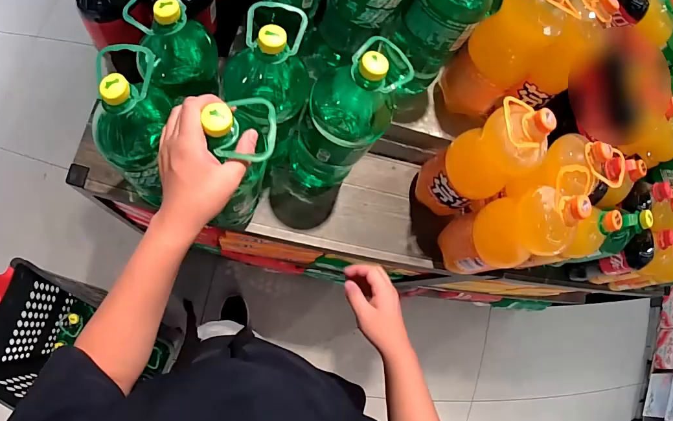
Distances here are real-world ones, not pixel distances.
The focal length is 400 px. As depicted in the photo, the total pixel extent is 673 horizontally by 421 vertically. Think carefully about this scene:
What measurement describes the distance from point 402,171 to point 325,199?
0.162m

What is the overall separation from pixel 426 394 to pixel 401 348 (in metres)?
0.078

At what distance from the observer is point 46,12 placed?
4.321 ft

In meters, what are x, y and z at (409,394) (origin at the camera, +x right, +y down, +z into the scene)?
(0.102, 0.241, 0.476)

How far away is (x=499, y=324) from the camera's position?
169.0 centimetres

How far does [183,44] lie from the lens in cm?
43.3

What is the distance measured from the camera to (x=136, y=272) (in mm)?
349

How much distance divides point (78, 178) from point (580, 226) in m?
0.866

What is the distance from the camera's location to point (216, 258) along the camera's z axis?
1.391 m

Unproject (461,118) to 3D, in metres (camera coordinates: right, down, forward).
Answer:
(0.232, -0.159, 0.684)

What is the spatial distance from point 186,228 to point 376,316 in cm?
28.0

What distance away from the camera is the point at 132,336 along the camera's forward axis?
13.76 inches

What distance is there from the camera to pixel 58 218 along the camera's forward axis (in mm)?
1287

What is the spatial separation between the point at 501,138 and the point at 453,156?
0.098 meters

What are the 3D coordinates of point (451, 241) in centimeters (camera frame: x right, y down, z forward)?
(20.5, 5.8, 68.8)

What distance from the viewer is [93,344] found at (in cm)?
34.2

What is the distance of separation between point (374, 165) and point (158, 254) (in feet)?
1.540

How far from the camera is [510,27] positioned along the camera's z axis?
45.9cm
